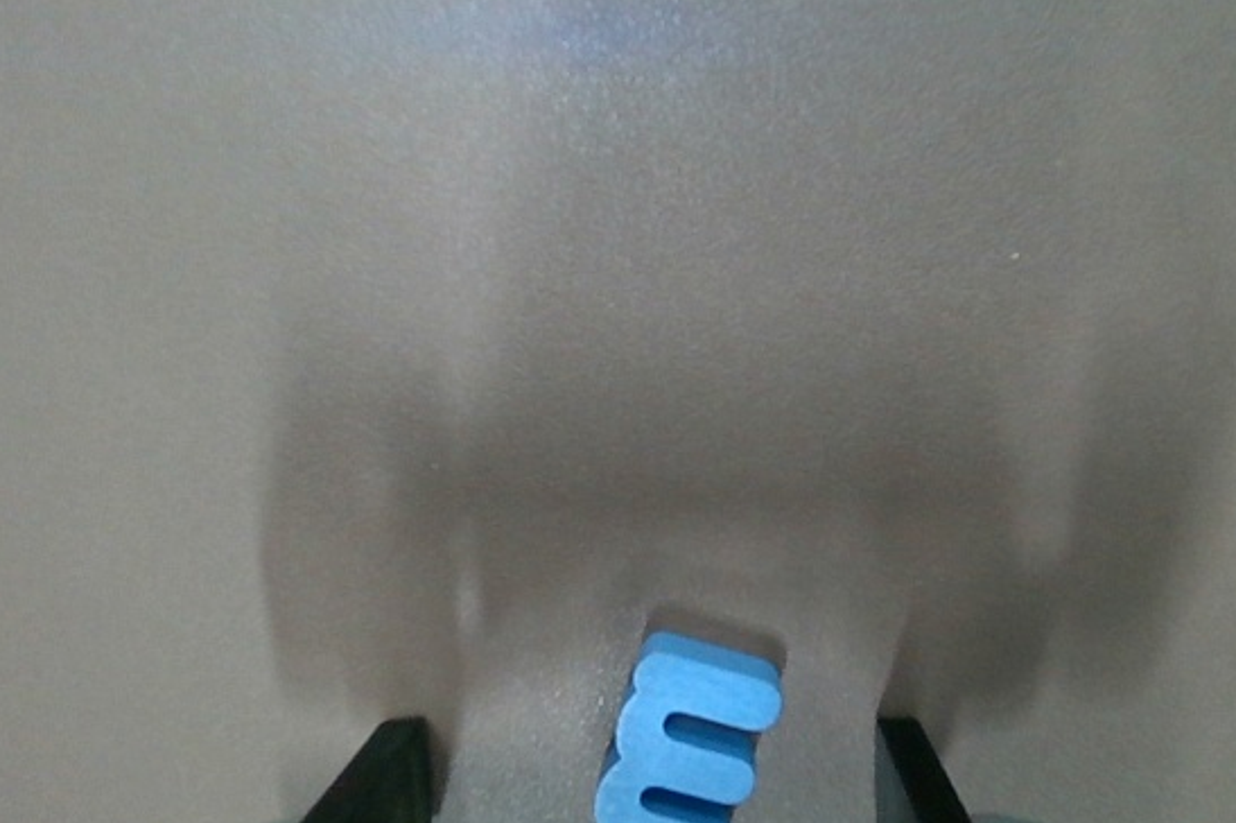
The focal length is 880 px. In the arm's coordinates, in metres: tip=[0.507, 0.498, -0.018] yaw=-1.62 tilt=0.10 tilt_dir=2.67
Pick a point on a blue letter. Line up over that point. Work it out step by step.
Blue letter: pixel (688, 751)
Spot straight below the gripper: (652, 738)
Error right in the picture: about 0.007 m
Error up in the picture: about 0.012 m
Picture right, in the arm's axes = (cos(yaw), sin(yaw)) = (cos(-1.62), sin(-1.62)) = (-0.049, -0.999)
Picture up, in the arm's axes = (-sin(yaw), cos(yaw)) = (0.999, -0.049)
Move = error right * picture right + error up * picture up = 0.007 * (-0.049, -0.999) + 0.012 * (0.999, -0.049) = (0.012, -0.008) m
New position = tip + move = (0.507, 0.498) + (0.012, -0.008) = (0.519, 0.490) m
Distance to move = sqrt(0.012^2 + (-0.008)^2) = 0.014 m
Lined up before moving (within 0.02 m)? 0.014 < 0.02, so yes
